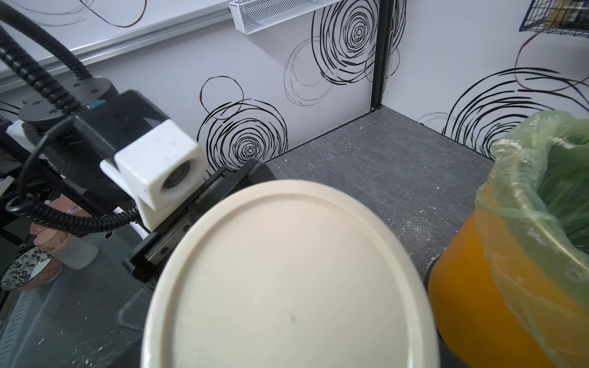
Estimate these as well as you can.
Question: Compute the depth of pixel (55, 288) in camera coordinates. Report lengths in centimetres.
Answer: 51.4

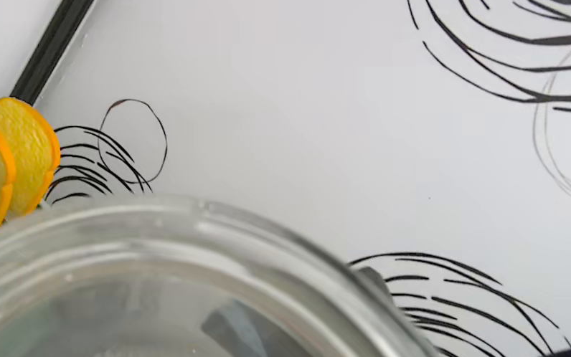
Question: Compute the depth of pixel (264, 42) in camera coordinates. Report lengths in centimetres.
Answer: 62.5

